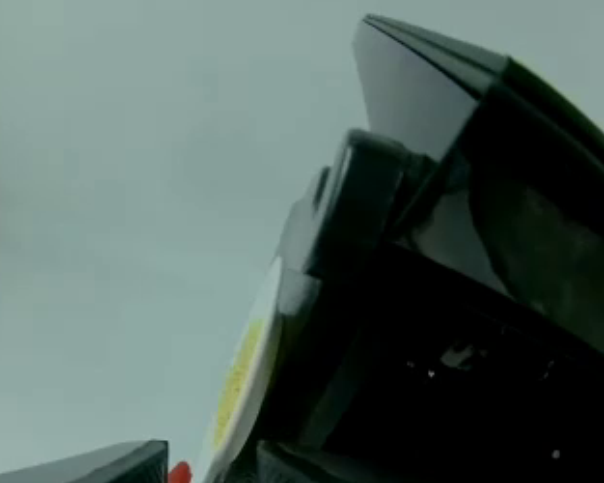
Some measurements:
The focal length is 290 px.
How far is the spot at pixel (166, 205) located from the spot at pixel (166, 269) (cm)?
23.1 centimeters
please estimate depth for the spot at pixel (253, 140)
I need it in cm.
74.1 centimeters
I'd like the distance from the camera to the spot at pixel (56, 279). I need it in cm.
78.3 centimeters
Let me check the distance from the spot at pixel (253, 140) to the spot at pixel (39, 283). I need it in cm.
86.2 centimeters
